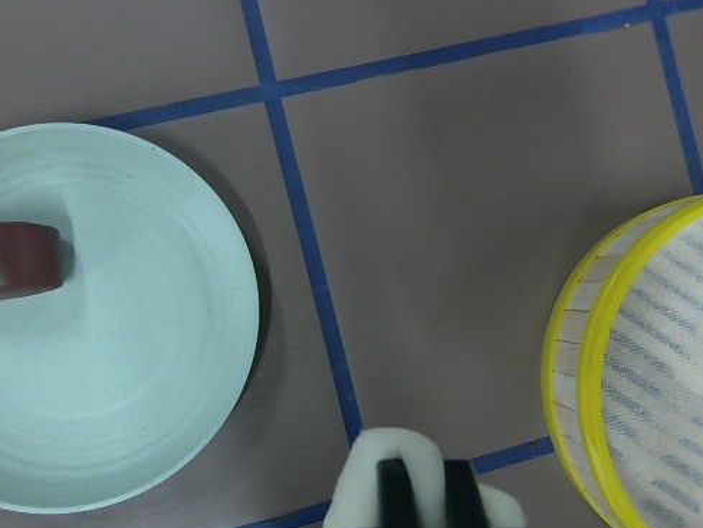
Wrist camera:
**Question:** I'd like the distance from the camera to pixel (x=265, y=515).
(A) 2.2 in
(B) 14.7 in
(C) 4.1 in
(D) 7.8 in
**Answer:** (B)

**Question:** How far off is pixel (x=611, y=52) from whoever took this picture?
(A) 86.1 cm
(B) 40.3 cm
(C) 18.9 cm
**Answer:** (B)

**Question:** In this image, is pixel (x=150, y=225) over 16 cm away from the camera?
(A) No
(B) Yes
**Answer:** (B)

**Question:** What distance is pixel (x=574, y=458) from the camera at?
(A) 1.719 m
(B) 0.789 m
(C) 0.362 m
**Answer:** (C)

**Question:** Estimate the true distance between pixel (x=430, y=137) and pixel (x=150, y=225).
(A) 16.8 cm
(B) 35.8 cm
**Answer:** (A)

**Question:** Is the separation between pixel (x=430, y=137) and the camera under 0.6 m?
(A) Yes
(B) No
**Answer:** (A)

